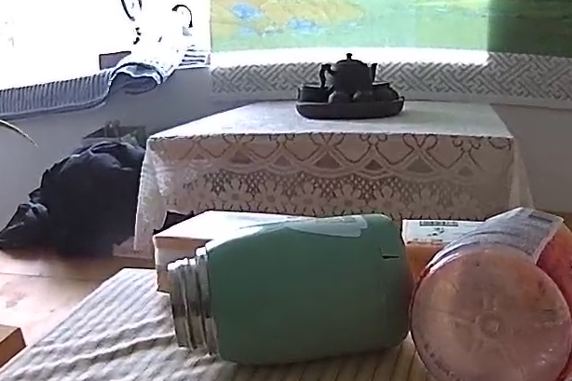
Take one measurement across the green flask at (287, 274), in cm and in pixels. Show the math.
True size ~ 7.4 cm
Edges: (279, 222), (300, 360)
Size in the image = sqrt((300 - 279)**2 + (360 - 222)**2) = 140 px
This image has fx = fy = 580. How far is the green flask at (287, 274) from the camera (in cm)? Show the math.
Distance = focal length * true size / size in the image = 580 * 7.4 / 140 = 30.7 cm
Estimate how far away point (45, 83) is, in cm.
173.0
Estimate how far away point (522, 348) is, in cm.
26.0
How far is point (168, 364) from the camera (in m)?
0.317
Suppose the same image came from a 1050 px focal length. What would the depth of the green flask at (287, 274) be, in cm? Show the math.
Distance = focal length * true size / size in the image = 1050 * 7.4 / 140 = 55.5 cm
